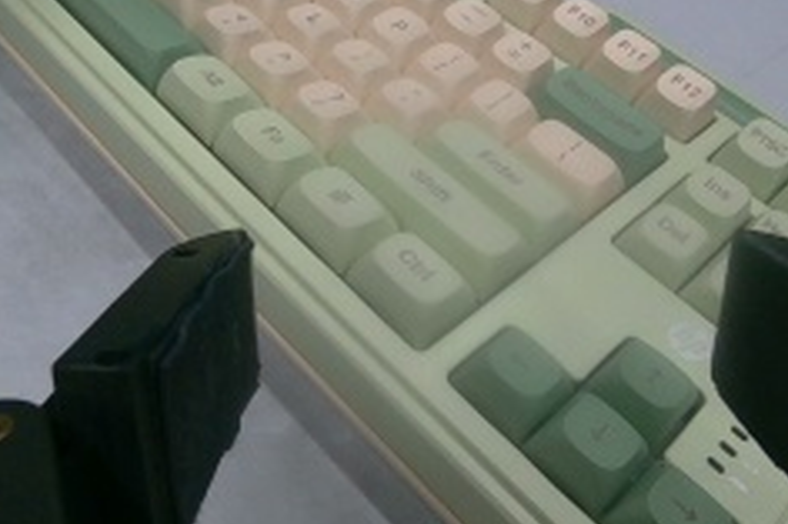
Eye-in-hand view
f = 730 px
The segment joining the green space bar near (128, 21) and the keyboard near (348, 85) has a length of 0.057 metres.
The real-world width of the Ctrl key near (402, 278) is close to 0.022 metres.
